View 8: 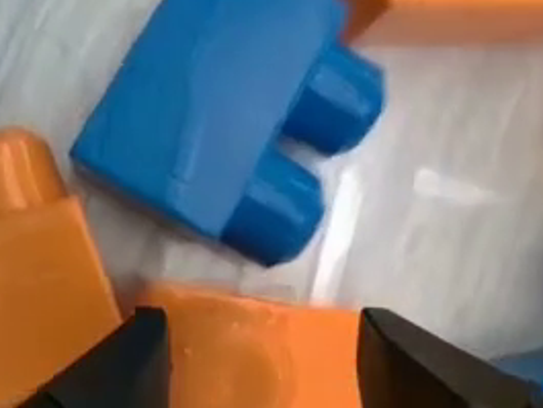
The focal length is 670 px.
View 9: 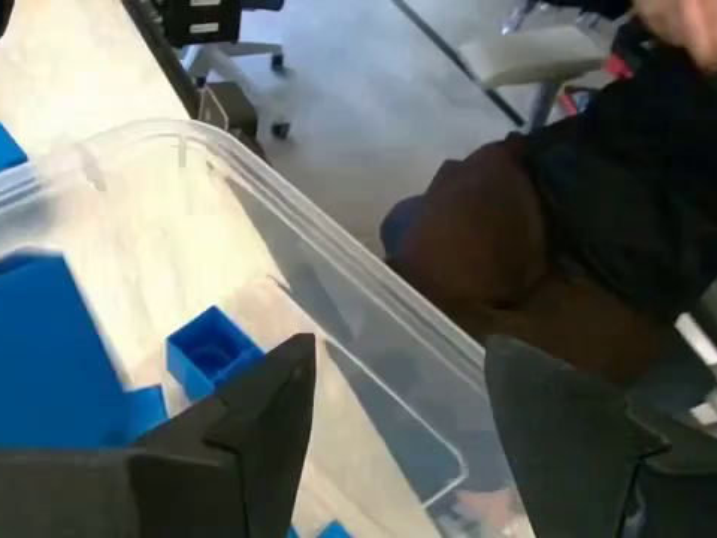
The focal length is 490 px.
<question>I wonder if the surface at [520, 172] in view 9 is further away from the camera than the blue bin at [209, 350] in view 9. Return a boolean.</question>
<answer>True</answer>
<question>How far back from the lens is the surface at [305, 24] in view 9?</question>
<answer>208.7 cm</answer>
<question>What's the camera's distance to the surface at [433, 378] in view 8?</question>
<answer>8.2 cm</answer>
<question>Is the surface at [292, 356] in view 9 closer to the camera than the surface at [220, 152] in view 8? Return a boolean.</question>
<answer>True</answer>
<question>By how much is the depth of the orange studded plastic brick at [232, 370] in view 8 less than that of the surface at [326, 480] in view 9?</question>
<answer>15.6 cm</answer>
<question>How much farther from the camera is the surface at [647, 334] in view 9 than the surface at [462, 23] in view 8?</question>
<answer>49.4 cm</answer>
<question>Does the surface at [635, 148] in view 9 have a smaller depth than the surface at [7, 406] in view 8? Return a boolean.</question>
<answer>False</answer>
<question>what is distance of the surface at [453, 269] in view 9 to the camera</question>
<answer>58.1 cm</answer>
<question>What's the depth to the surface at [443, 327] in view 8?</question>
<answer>19.7 cm</answer>
